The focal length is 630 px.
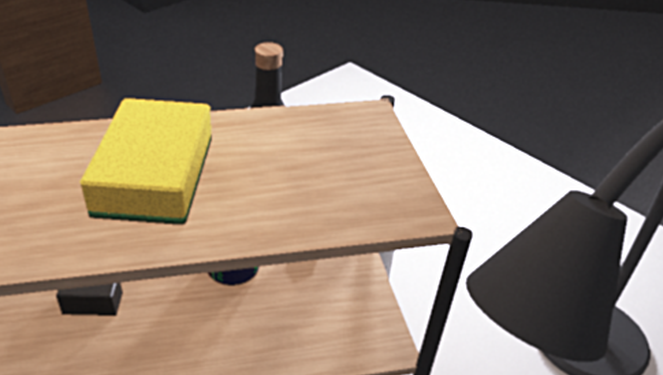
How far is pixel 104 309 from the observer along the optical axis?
556 mm

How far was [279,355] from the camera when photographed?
0.55m

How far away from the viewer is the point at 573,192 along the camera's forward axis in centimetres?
43.4

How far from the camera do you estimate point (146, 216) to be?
0.43 metres

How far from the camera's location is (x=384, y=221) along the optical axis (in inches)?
17.79

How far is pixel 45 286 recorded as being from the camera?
15.30 inches

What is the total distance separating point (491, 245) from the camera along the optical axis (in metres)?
0.93

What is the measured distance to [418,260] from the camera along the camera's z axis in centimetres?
89.1

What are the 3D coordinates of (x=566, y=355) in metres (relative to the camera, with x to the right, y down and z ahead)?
(0.152, 0.109, 0.412)
